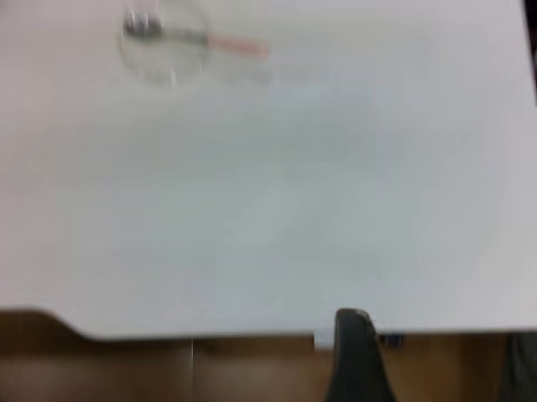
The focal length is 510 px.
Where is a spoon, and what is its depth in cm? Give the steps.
Position in the image: (143, 27)
Endpoints: (124, 24), (265, 45)
Apparent size = √((265 - 124)² + (45 - 24)²) = 143 px
Physical size ≈ 13.6 cm
Depth = focal length × physical size / apparent size = 510 × 13.6 / 143 = 48.5 cm
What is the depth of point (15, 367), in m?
0.957
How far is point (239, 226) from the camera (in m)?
0.448
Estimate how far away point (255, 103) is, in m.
0.475
